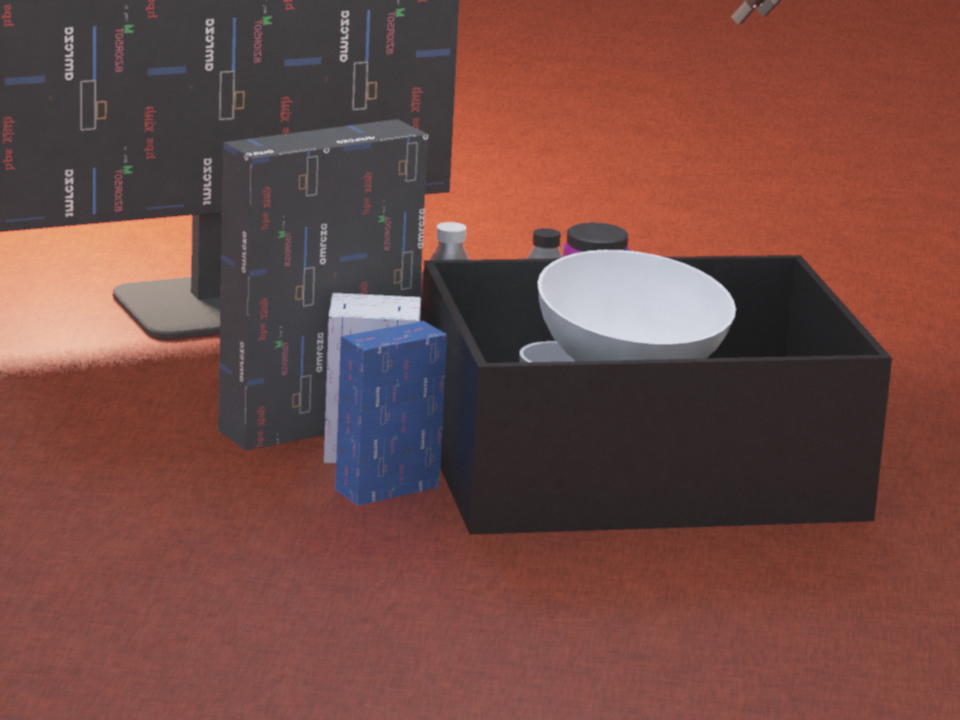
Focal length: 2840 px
> How far from the box at (390, 412) is the monitor at (189, 89)? [cm]
Roughly 58 cm
> Could you estimate how far the point at (344, 81) is from the camera? [cm]
Roughly 319 cm
> what's the real distance the bowl at (633, 307) to the point at (103, 59)
[cm]
Roughly 65 cm
> In this picture, how far from the camera is the point at (103, 59)? [cm]
Roughly 306 cm
> How far is the point at (720, 309) to the point at (378, 395)? [cm]
Roughly 37 cm
> I'd like the distance from the camera to the monitor at (189, 89). [cm]
Roughly 311 cm
> Looking at this photo, what's the depth of the box at (390, 412)? [cm]
Roughly 271 cm
> Work out which of the point at (776, 489) and the point at (856, 312) is closer to the camera.
The point at (776, 489)
